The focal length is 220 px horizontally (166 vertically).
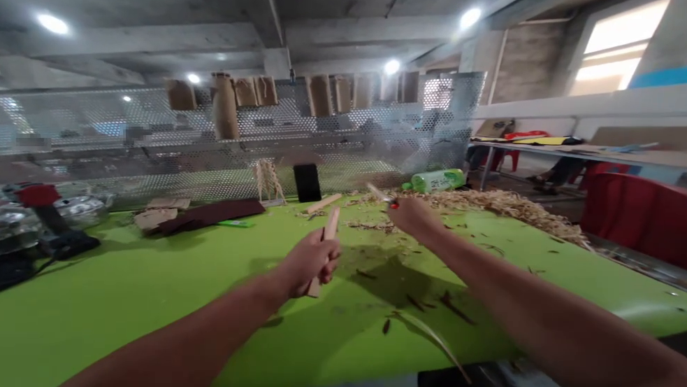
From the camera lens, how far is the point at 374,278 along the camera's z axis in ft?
1.318

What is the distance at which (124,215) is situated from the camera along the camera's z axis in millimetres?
704

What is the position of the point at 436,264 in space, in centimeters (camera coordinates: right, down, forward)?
(16.7, 17.1, 43.8)

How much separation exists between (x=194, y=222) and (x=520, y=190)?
13.128 feet

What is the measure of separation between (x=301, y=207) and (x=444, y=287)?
0.471m

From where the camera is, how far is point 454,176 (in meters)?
0.821

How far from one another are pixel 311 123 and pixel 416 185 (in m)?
6.497

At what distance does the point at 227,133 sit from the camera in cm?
59.8

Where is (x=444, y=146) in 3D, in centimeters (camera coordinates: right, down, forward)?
(36.0, -22.5, 83.6)

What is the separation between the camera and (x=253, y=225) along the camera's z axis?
0.611m

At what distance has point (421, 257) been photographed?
46.3cm

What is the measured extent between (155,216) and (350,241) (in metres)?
0.601

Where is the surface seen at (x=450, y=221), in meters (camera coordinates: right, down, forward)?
(0.277, 0.093, 0.622)

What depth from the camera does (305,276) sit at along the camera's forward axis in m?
0.308

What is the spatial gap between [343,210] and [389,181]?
340 mm

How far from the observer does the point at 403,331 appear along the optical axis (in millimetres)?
306

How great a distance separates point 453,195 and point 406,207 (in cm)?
40.3

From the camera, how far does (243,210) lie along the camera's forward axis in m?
0.686
